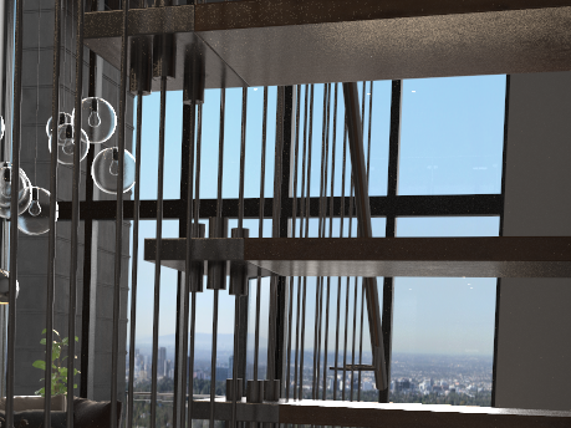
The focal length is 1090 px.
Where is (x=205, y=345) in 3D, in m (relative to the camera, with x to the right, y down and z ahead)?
(-1.97, 3.24, 27.06)

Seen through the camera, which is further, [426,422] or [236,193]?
[236,193]

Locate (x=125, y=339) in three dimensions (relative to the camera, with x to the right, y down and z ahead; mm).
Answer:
(-1373, 1057, 9269)

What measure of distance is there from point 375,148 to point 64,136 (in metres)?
4.32

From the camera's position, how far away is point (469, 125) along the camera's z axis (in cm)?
889

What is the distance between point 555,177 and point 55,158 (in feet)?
25.1

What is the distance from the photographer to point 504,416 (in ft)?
5.10

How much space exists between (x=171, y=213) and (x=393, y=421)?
7717 millimetres

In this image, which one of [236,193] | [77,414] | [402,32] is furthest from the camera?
[236,193]

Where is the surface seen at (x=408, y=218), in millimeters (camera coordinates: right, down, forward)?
(964, 50, 8886)

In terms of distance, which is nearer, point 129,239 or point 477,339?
point 477,339

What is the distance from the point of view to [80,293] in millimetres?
9418

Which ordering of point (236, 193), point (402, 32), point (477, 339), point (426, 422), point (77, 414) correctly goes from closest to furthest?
point (402, 32)
point (426, 422)
point (77, 414)
point (477, 339)
point (236, 193)

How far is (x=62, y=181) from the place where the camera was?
378 inches

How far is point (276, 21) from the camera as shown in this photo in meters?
1.20

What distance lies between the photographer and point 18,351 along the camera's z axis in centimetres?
947

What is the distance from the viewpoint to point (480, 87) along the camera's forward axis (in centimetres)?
891

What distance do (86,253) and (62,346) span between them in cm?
85

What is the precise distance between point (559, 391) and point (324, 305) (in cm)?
195

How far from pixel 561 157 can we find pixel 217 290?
287 inches

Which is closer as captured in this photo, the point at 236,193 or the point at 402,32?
the point at 402,32

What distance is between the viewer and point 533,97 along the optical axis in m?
8.55

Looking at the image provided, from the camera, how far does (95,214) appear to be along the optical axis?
9368mm
